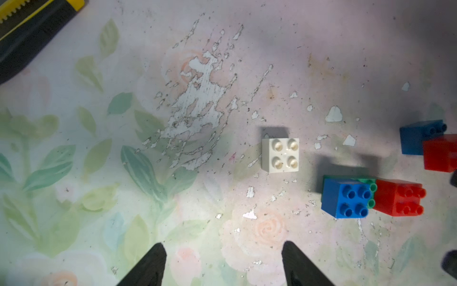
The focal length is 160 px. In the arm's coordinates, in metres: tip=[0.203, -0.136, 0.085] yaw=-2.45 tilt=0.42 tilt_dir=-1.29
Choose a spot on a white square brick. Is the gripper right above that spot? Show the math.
White square brick: at (281, 155)
Where the gripper would land: (211, 197)
Offset right in the image ≈ 0.066 m
Offset up in the image ≈ 0.043 m
Image right, in the arm's axes = (cos(yaw), sin(yaw)) = (cos(-2.45), sin(-2.45)) = (-0.770, -0.638)
Image up, in the arm's axes = (-sin(yaw), cos(yaw)) = (0.638, -0.770)
Move = offset right × image right + offset up × image up = 0.066 × (-0.770, -0.638) + 0.043 × (0.638, -0.770) = (-0.023, -0.075) m
Goal = tip + move = (0.203, -0.136) + (-0.023, -0.075) = (0.180, -0.211) m
Distance to move = √((-0.023)² + (-0.075)²) = 0.078 m
Lined up (within 0.02 m)? 0.078 ≥ 0.02, so no
